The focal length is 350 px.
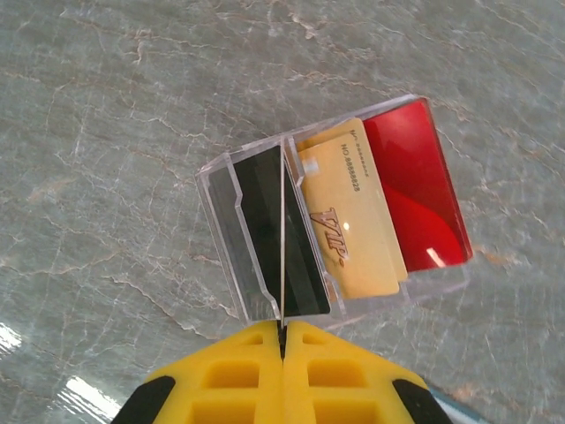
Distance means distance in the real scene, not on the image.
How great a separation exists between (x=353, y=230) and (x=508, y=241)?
0.154m

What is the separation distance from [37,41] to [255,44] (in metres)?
0.128

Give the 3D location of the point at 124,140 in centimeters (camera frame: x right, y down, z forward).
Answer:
(-9.2, -4.3, 20.8)

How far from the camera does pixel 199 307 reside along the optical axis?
21.3 cm

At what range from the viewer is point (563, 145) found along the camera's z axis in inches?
10.69

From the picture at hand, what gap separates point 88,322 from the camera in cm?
20.1

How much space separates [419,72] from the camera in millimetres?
248

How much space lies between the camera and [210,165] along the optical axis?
0.712ft

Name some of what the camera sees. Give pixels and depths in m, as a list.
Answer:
- tray (225, 222): 0.218 m

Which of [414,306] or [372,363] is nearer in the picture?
[372,363]

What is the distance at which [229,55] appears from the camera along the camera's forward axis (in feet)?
0.728

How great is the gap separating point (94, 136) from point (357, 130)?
0.152 meters

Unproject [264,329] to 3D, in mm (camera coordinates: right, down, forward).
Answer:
(-3, 29, 86)

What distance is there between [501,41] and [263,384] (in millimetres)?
312

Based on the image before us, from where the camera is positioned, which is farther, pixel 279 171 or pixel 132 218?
pixel 132 218

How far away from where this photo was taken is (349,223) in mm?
182

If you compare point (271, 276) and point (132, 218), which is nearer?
point (271, 276)

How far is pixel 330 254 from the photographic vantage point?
0.627 ft
